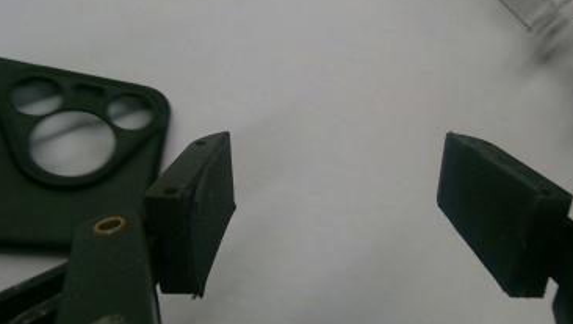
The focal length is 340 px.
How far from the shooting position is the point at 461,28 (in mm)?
286

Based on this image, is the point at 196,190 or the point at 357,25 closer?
the point at 196,190

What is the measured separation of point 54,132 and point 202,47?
86mm

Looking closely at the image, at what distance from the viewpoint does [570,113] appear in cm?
29.1

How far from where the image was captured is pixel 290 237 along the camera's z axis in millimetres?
167

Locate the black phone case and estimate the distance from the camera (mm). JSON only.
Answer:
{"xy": [57, 168], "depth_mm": 142}

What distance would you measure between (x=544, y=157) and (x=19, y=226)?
325 mm

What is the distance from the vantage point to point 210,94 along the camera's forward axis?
183 millimetres

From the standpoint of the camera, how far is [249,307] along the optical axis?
150 millimetres

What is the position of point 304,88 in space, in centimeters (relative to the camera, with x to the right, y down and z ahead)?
(1.1, -4.5, 20.5)

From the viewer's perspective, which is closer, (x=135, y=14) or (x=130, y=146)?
(x=130, y=146)

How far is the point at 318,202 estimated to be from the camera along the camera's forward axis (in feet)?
0.59

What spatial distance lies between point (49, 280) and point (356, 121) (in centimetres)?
17.4

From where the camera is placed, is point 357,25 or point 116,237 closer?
point 116,237

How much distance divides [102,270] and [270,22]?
0.19 meters

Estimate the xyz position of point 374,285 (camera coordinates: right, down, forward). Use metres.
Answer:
(0.045, 0.063, 0.171)

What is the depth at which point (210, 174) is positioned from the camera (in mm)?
86

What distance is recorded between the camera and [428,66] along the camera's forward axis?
0.823 ft
